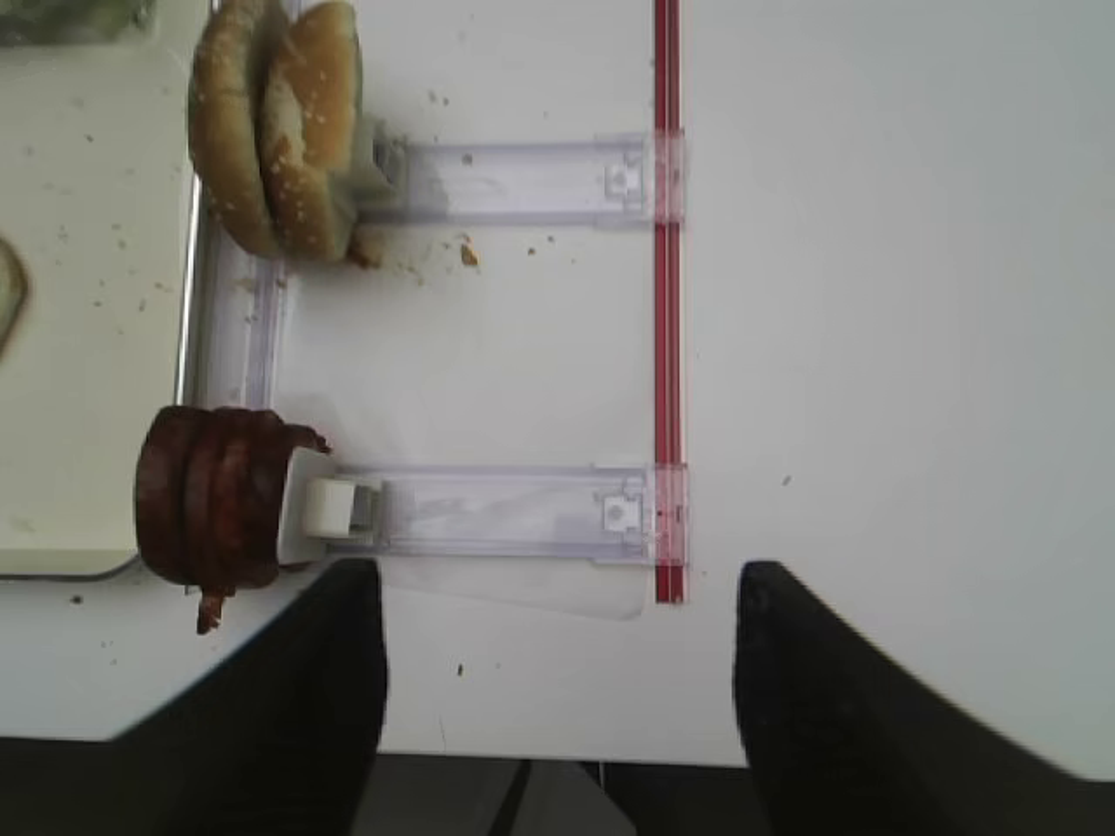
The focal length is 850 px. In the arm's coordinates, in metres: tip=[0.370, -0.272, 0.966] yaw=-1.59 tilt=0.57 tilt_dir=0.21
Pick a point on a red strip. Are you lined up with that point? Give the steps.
Red strip: pixel (668, 68)
Spot straight below the gripper: (631, 574)
Offset right in the image ≈ 0.016 m
Offset up in the image ≈ 0.206 m
Image right, in the arm's axes = (cos(yaw), sin(yaw)) = (cos(-1.59), sin(-1.59)) = (-0.019, -1.000)
Image up, in the arm's axes = (-sin(yaw), cos(yaw)) = (1.000, -0.019)
Move = offset right × image right + offset up × image up = 0.016 × (-0.019, -1.000) + 0.206 × (1.000, -0.019) = (0.206, -0.020) m
Goal = tip + move = (0.370, -0.272) + (0.206, -0.020) = (0.576, -0.292) m
Distance to move = √(0.206² + (-0.020)²) = 0.207 m
Lined up (within 0.02 m)? 0.207 ≥ 0.02, so no
